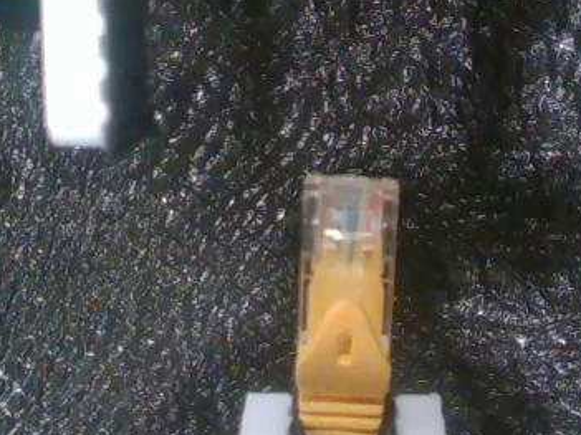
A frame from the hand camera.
i need the depth for pixel (316, 134)
Give it in millimetres. Return JSON.
=> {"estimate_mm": 383}
Estimate the camera's range to pixel (434, 220). Give it in millimetres. Return JSON.
=> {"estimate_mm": 372}
Depth reading at pixel (437, 192) (millimetres)? Return JSON.
=> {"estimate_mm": 373}
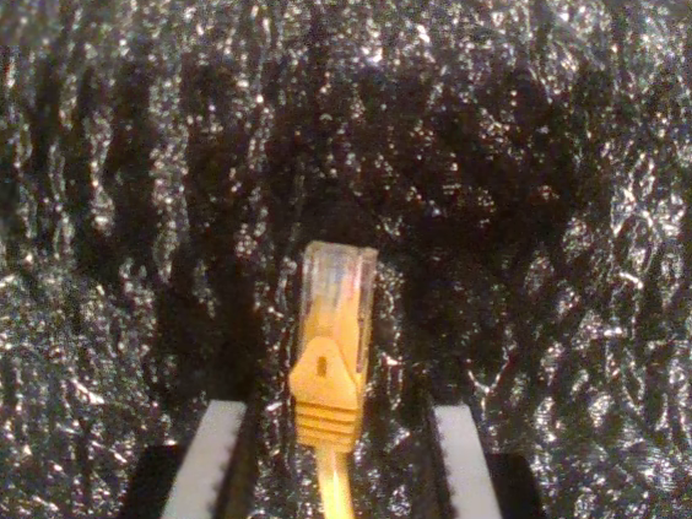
i need the depth for pixel (27, 190)
Give it in millimetres. Return JSON.
=> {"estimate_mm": 125}
Estimate the camera's range to pixel (377, 419). Give it in millimetres. Return JSON.
=> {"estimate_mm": 152}
Depth reading at pixel (501, 63) (millimetres)? Return JSON.
=> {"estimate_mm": 124}
